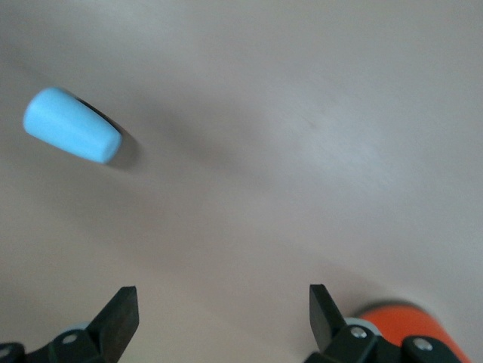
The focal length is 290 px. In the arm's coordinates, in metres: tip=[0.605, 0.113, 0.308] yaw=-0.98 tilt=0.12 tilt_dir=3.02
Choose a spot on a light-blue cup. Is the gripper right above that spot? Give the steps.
Light-blue cup: pixel (57, 119)
Where the gripper would land: (250, 180)
Error right in the image ≈ -0.254 m
Error up in the image ≈ 0.097 m
Image right, in the arm's axes = (cos(yaw), sin(yaw)) = (cos(-0.98), sin(-0.98)) = (0.557, -0.830)
Image up, in the arm's axes = (-sin(yaw), cos(yaw)) = (0.830, 0.557)
Move = error right × image right + error up × image up = -0.254 × (0.557, -0.830) + 0.097 × (0.830, 0.557) = (-0.061, 0.265) m
New position = tip + move = (0.605, 0.113) + (-0.061, 0.265) = (0.544, 0.378) m
Distance to move = √((-0.061)² + 0.265²) = 0.272 m
Lined up (within 0.02 m)? 0.272 ≥ 0.02, so no
